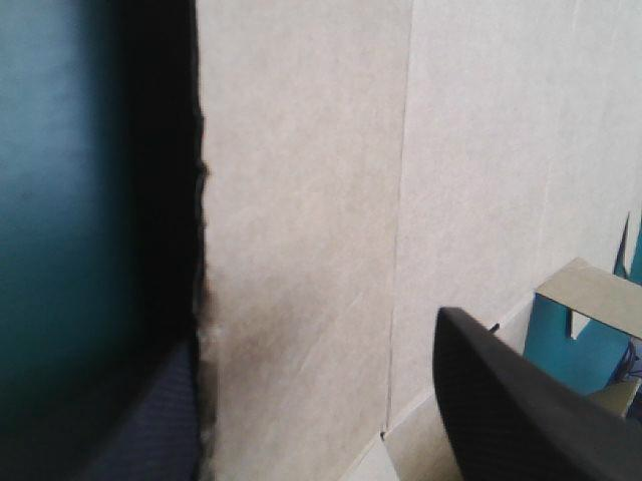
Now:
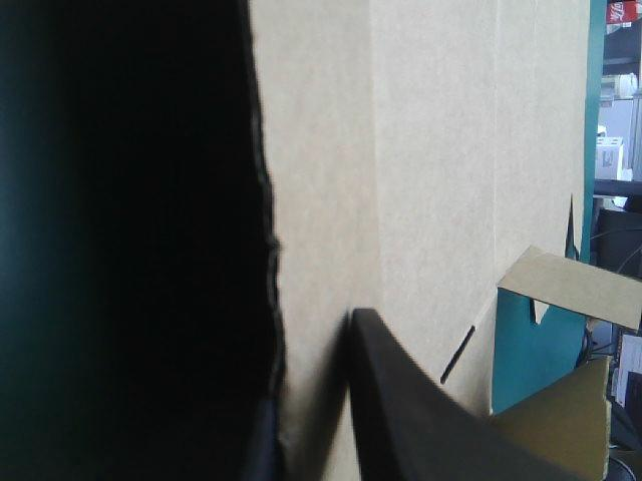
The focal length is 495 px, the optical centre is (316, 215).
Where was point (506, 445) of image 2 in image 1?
on the gripper
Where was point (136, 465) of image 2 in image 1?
on the gripper
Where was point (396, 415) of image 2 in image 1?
on the gripper
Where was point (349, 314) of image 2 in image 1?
moved
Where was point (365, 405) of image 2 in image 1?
on the gripper
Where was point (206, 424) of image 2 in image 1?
on the gripper
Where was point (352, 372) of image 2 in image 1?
on the gripper
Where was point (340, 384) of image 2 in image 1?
moved
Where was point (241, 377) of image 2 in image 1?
on the gripper
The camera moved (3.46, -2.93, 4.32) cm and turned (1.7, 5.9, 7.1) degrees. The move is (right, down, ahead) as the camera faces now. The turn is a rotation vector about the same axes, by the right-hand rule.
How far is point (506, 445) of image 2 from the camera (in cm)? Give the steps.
Match in image 1: it moves with the camera, so can't triangulate
Depth by eye ~ 6.6 cm
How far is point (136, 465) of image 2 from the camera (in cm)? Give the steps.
Match in image 1: it moves with the camera, so can't triangulate
Depth by eye ~ 6.2 cm
